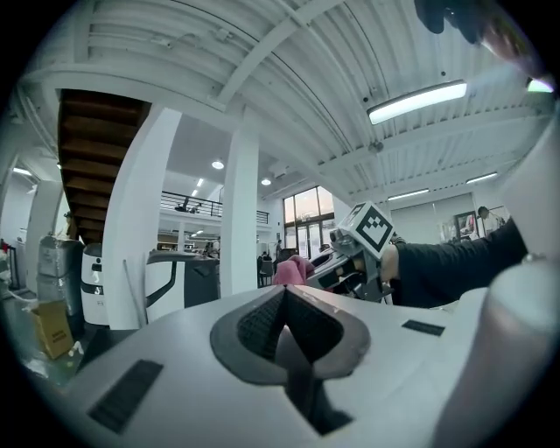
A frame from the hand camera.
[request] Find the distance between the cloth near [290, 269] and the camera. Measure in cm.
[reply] About 18.8 centimetres
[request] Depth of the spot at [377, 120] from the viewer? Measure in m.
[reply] About 0.989 metres
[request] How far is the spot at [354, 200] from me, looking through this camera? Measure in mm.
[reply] About 3857 millimetres
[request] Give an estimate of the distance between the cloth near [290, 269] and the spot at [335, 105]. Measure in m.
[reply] About 1.859 metres
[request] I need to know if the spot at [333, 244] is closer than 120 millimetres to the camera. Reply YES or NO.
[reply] NO
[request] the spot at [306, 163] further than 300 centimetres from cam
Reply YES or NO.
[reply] NO
